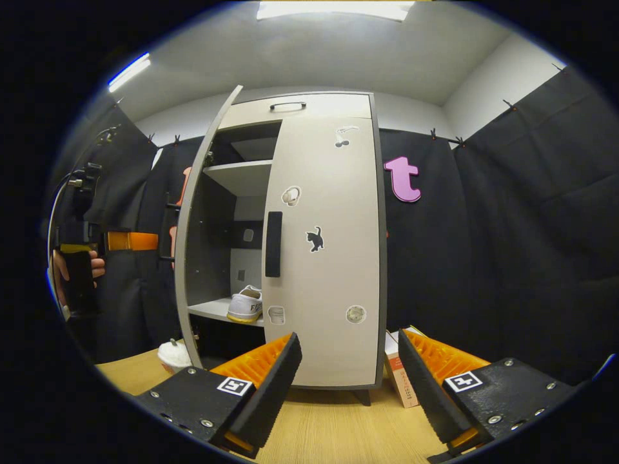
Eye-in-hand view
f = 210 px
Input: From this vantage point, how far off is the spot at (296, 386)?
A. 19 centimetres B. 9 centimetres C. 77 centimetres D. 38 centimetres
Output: D.
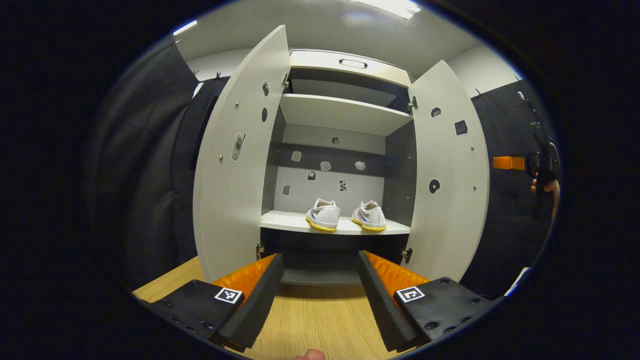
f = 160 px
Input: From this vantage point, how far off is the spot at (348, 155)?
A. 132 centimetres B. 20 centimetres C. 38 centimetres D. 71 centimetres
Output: D.
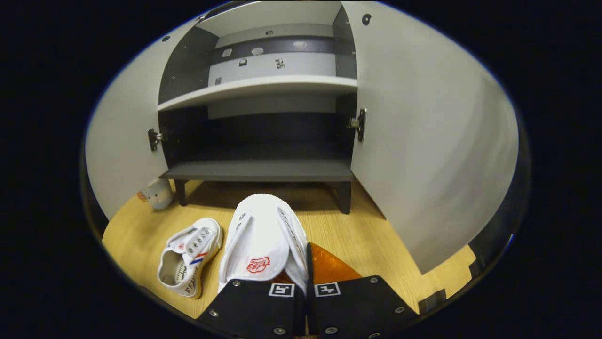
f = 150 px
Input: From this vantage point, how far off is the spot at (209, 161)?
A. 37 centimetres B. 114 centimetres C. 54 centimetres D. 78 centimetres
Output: A.
